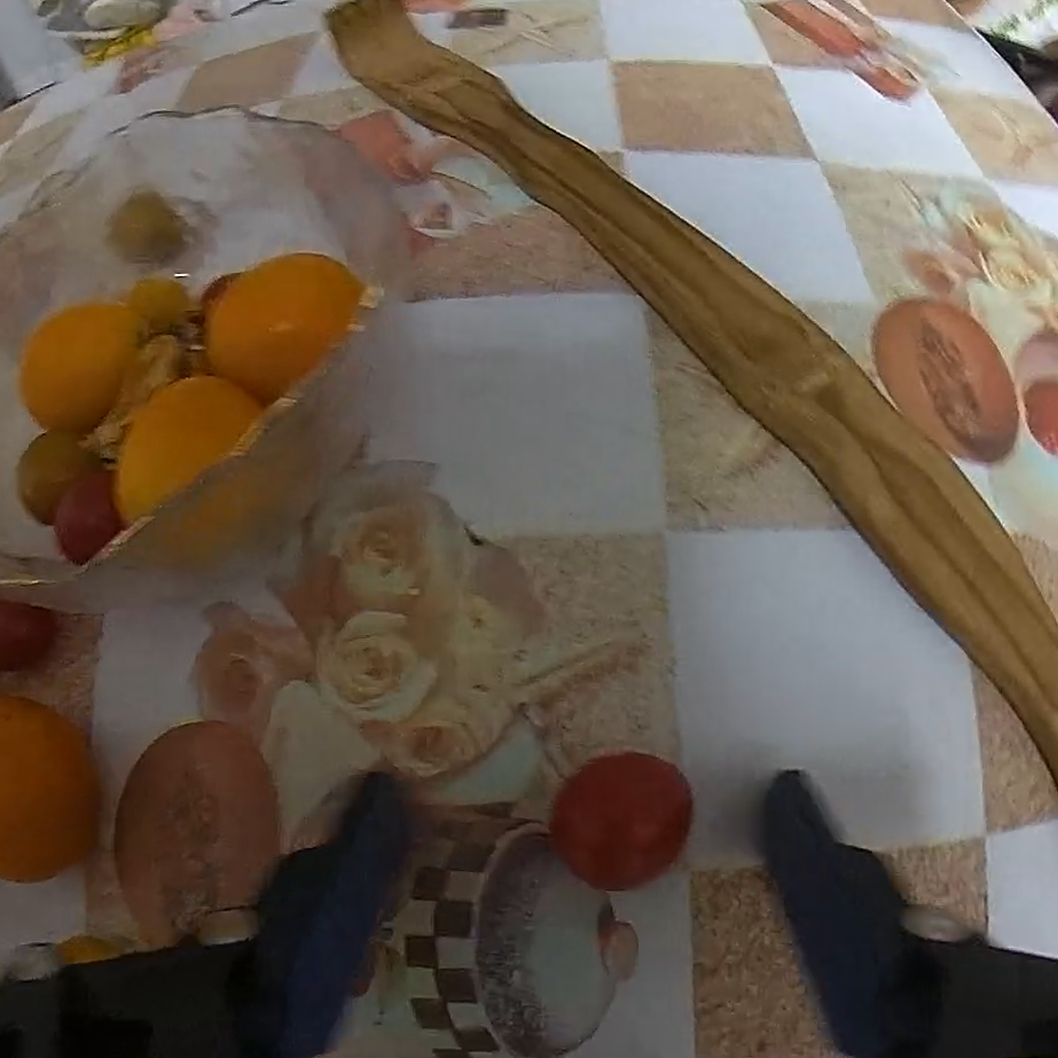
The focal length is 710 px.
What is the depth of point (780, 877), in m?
0.105
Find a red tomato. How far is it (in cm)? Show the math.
Position in the image: (619, 828)
Edge pixels: (571, 870), (674, 767)
Size in the image = sqrt((674 - 571)**2 + (870 - 767)**2) = 146 px
True size ~ 2.4 cm
Depth = focal length * true size / size in the image = 710 * 2.4 / 146 = 11.7 cm
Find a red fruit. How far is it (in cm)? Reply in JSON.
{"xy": [14, 636], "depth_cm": 11.9}
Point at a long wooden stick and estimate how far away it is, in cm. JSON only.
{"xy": [906, 496], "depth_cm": 13.2}
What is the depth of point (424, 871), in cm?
11.9
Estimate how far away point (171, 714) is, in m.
0.129
